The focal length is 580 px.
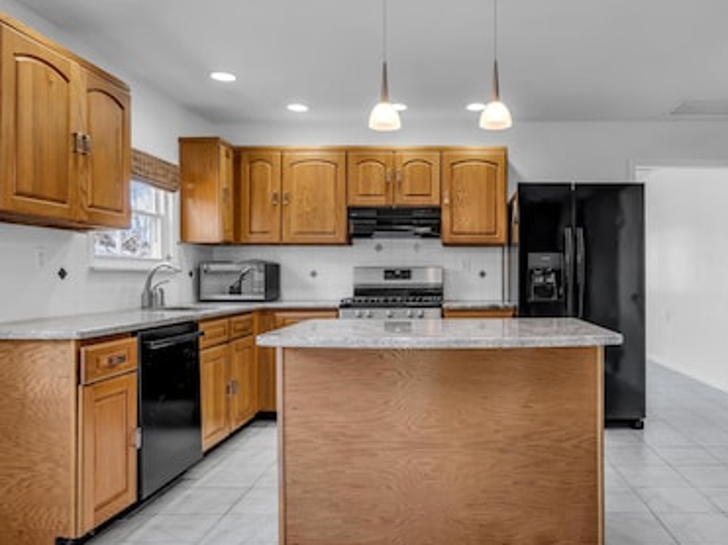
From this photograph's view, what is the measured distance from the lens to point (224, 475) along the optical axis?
3566 mm

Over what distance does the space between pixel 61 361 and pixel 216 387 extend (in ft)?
4.76

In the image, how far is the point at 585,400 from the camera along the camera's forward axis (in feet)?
7.06

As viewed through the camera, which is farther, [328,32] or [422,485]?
[328,32]

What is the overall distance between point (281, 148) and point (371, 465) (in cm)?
343

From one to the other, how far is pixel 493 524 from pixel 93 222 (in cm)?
243

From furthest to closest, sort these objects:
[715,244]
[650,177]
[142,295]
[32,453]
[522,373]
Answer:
1. [650,177]
2. [715,244]
3. [142,295]
4. [32,453]
5. [522,373]

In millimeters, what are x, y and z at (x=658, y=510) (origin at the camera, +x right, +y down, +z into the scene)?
(1434, 1165, 2638)

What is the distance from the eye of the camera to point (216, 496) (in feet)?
10.6

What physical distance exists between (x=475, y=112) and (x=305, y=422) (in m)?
3.37

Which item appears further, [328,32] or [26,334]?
[328,32]

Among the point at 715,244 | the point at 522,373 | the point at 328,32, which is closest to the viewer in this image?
the point at 522,373

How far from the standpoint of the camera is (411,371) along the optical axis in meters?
2.26

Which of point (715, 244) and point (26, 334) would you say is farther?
point (715, 244)

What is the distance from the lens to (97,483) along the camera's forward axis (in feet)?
8.76

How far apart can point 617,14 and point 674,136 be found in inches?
93.5

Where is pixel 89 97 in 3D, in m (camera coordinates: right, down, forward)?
(-1.31, -0.86, 3.13)

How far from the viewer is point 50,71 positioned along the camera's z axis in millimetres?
2862

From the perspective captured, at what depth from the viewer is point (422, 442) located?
225 centimetres

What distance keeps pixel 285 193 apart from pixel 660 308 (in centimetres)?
506

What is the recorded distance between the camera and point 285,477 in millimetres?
2332

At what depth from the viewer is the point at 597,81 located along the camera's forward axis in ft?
12.9

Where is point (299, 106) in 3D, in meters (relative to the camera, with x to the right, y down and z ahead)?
(-0.48, -1.33, 4.83)
